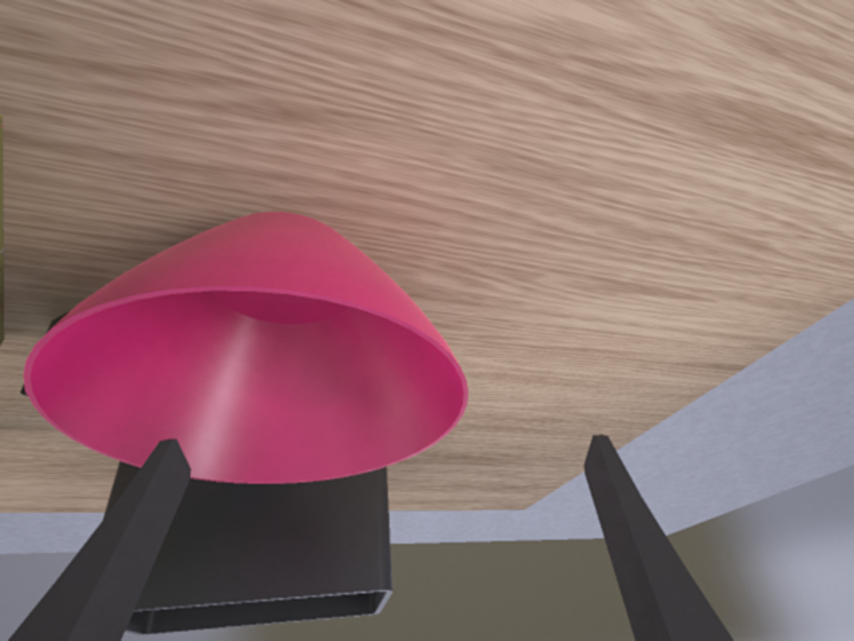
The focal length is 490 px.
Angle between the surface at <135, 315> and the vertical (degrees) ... 30°
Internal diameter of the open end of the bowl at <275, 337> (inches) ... 5.2 inches
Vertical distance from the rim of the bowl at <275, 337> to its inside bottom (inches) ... 2.5 inches
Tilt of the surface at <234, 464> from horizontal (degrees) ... 72°
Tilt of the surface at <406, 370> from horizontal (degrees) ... 61°
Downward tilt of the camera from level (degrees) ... 36°
